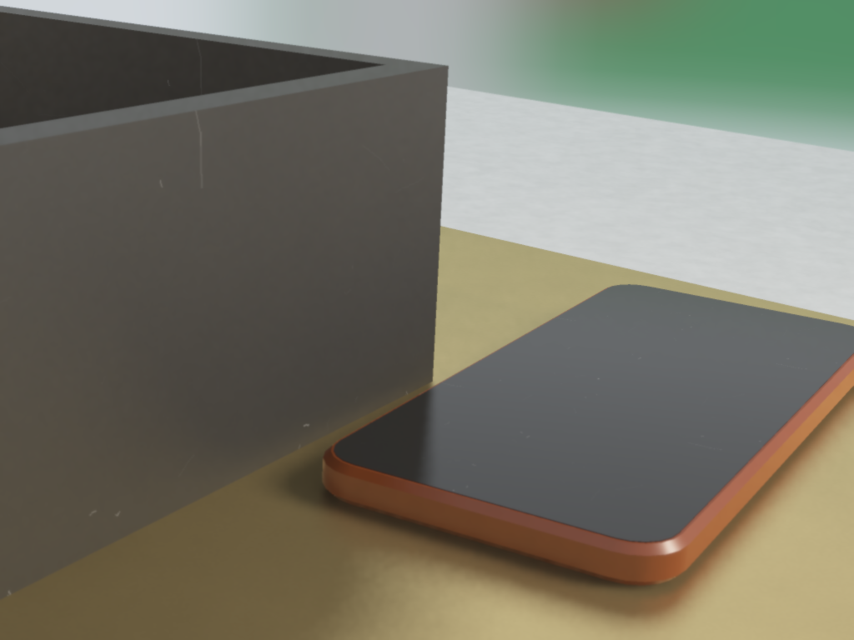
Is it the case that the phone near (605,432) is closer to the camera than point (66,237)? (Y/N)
N
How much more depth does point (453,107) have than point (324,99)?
4995 mm
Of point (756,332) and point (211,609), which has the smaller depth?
Point (211,609)
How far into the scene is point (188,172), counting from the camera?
257 mm
